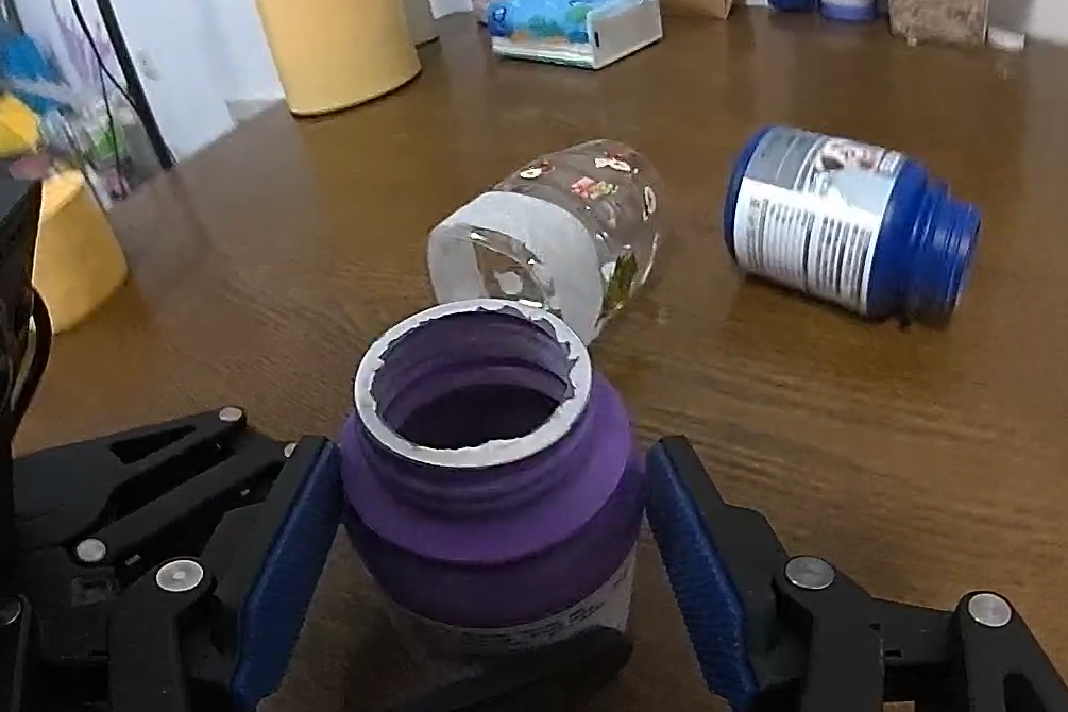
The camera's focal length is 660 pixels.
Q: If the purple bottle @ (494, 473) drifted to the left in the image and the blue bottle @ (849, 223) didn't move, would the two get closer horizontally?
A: no
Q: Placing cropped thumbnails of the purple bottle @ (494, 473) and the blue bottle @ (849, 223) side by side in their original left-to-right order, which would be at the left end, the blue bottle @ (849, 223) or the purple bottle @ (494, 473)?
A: the purple bottle
